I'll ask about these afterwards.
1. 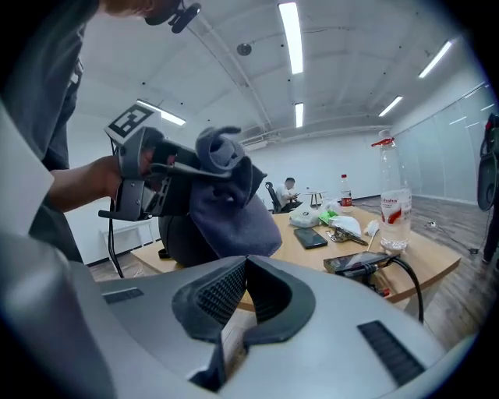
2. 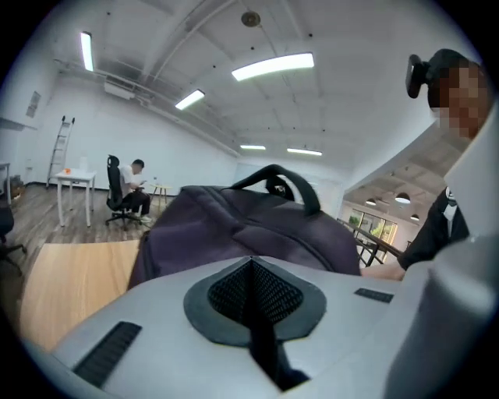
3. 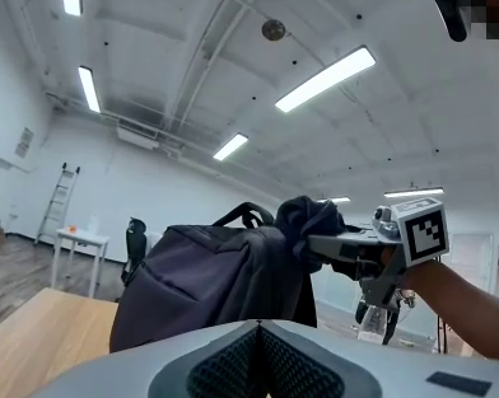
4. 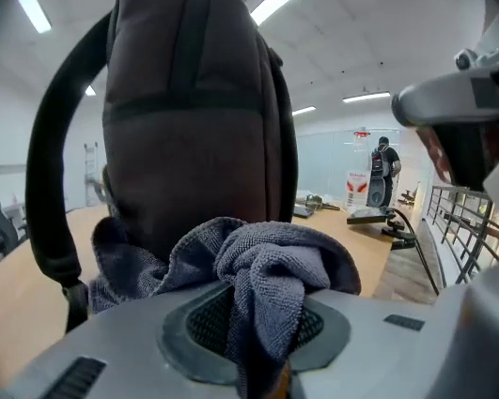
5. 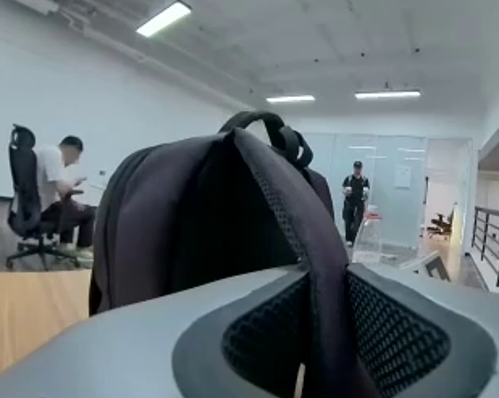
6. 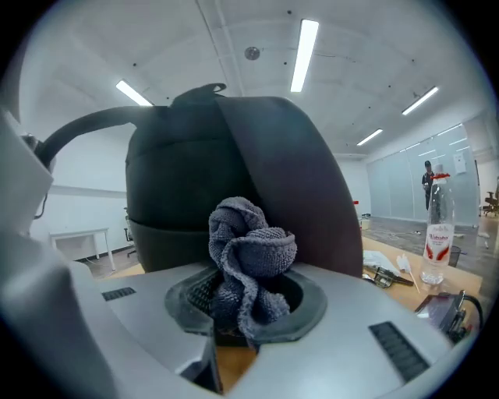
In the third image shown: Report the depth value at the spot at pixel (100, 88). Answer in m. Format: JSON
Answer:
{"value_m": 3.18}
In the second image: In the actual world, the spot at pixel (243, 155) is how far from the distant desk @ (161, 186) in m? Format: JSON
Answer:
{"value_m": 4.54}
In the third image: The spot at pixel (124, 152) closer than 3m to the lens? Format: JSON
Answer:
{"value": false}
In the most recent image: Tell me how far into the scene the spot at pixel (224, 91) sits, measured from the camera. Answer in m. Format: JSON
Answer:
{"value_m": 2.02}
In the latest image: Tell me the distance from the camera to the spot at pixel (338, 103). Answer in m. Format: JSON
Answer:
{"value_m": 2.37}
